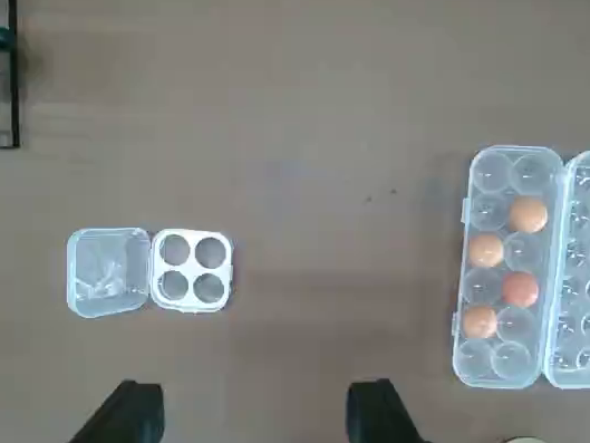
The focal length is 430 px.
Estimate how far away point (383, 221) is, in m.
0.568
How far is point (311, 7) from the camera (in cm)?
54.0
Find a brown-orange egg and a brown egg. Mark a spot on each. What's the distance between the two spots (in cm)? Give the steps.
Brown-orange egg: at (521, 290), depth ≈ 53.4 cm
Brown egg: at (479, 318), depth ≈ 53.5 cm
Difference across the image ≈ 6.3 cm
Depth difference = 53.5 - 53.4 = 0.1 cm
Total distance = √(difference across the image² + depth difference²) = √(6.3² + 0.1²) = 6.3 cm
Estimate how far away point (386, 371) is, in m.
0.590
